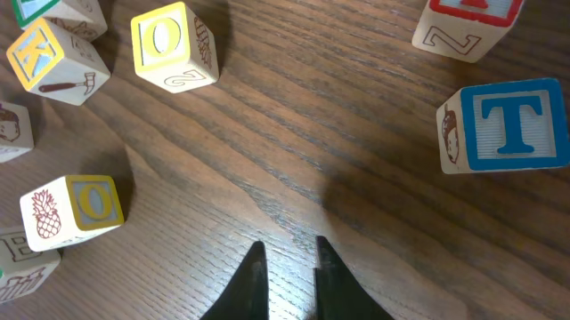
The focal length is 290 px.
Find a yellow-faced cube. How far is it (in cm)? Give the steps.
Position in the image: (62, 71)
Opposite edges: (30, 91), (82, 39)
Span in pixels = √((82 - 30)² + (91 - 39)²) = 74 px
Physical span ≈ 4.1 cm
Depth = focal length · physical span / span in pixels = 290 · 4.1 / 74 = 16.1 cm
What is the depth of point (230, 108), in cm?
15.4
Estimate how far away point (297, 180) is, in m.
0.14
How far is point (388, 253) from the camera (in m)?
0.13
